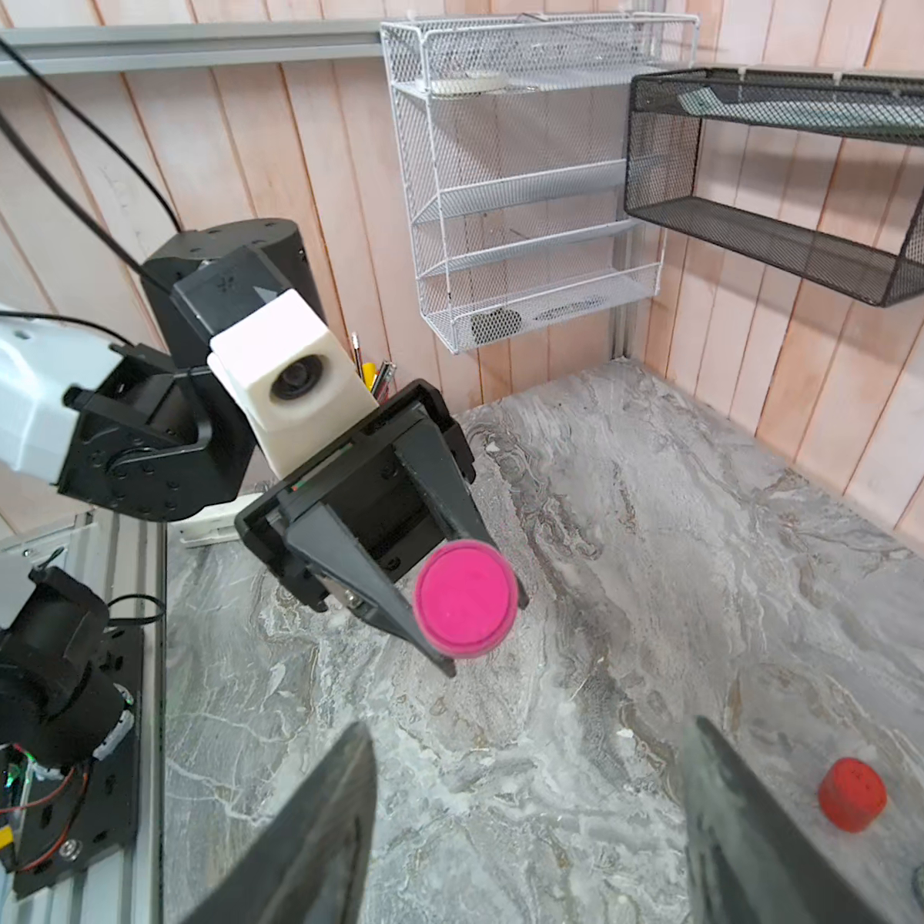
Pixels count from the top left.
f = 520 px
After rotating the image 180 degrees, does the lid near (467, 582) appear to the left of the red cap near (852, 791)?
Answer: No.
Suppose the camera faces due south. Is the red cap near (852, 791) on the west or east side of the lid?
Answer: West.
